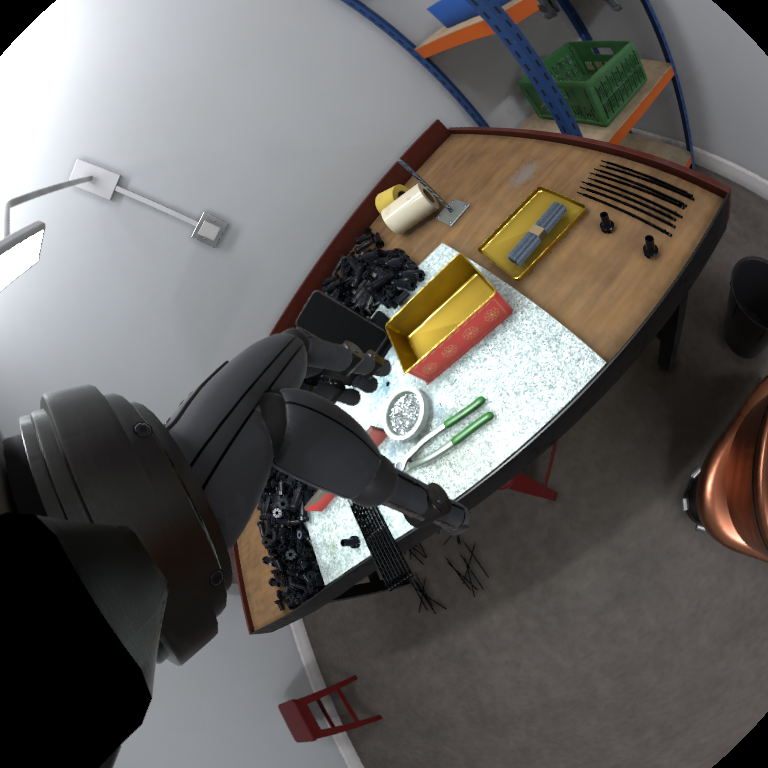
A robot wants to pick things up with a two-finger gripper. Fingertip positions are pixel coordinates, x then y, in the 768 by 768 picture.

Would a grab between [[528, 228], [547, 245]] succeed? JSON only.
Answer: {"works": true}

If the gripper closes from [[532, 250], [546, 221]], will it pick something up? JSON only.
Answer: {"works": false, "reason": "too_narrow"}

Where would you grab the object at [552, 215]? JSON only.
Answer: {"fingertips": [[524, 231], [555, 240]]}

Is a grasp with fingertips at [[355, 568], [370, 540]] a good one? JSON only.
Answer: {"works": false, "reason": "misses"}

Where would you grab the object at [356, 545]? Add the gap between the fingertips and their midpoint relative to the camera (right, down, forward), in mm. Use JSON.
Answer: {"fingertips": [[343, 537], [365, 549]], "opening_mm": 61, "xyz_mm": [-53, 283, 487]}

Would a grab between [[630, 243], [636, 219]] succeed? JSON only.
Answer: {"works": false, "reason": "misses"}

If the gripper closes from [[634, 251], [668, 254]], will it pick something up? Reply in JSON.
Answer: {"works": true}

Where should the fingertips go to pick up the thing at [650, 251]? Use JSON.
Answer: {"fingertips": [[635, 251], [666, 248]]}

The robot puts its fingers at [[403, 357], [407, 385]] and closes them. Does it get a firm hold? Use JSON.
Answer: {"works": false, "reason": "finger_hits_object"}

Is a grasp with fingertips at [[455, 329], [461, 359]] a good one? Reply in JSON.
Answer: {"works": true}

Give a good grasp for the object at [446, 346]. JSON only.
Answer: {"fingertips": [[397, 369], [418, 343]]}

